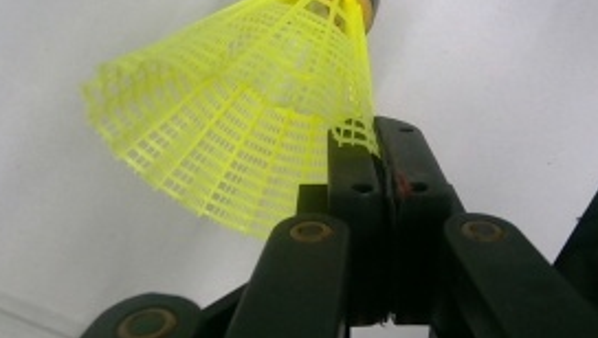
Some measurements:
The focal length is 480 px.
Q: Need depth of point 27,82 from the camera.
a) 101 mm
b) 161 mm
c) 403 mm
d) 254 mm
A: b
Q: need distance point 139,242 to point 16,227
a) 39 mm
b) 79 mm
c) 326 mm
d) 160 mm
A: a
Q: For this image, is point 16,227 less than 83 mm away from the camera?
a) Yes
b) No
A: b
